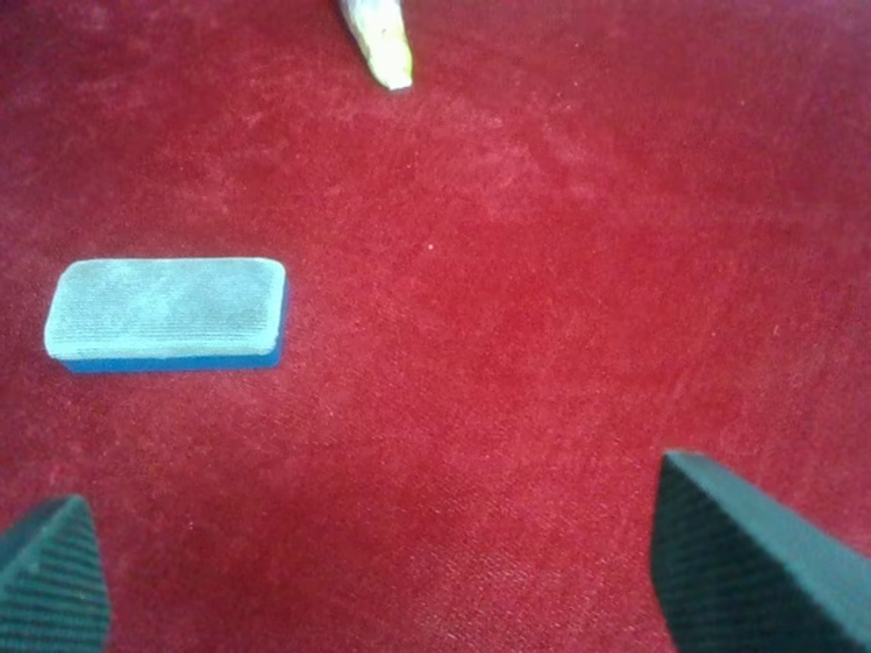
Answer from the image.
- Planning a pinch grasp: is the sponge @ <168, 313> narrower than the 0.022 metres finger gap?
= no
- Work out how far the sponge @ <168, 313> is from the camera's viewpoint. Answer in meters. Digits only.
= 0.390
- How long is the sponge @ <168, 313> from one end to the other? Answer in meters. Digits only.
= 0.110
